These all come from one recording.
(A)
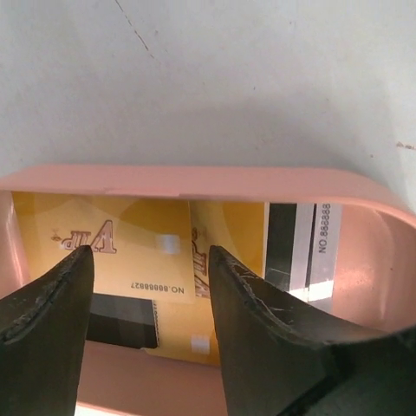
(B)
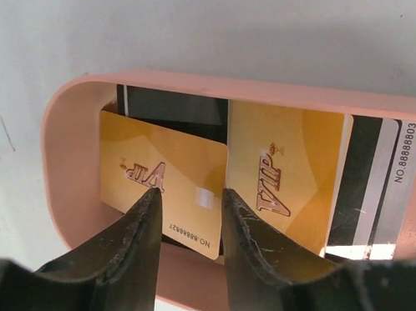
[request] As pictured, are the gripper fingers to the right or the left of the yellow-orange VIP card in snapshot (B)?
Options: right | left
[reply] left
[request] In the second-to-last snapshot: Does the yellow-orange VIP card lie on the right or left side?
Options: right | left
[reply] left
